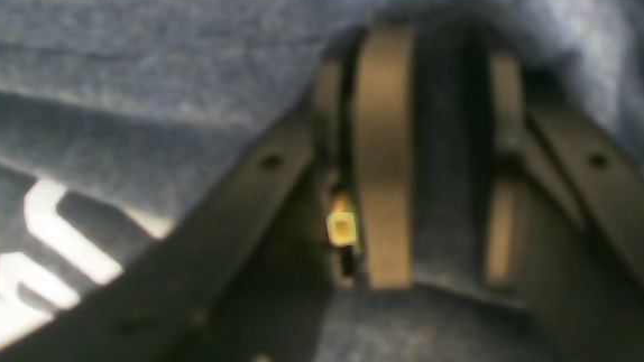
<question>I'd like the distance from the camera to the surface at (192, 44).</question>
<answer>12 centimeters</answer>
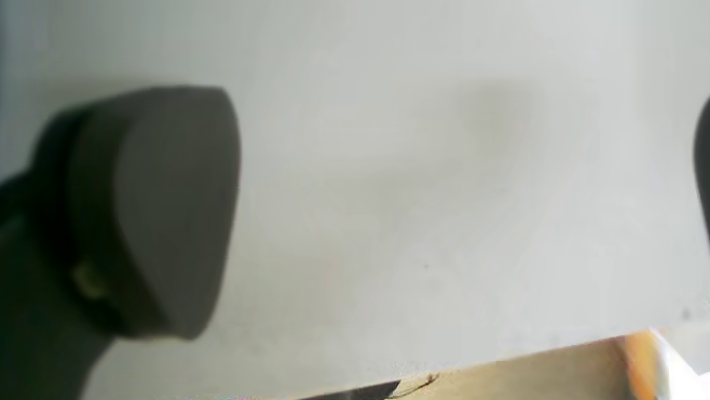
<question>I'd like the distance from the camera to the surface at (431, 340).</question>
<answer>18 centimeters</answer>
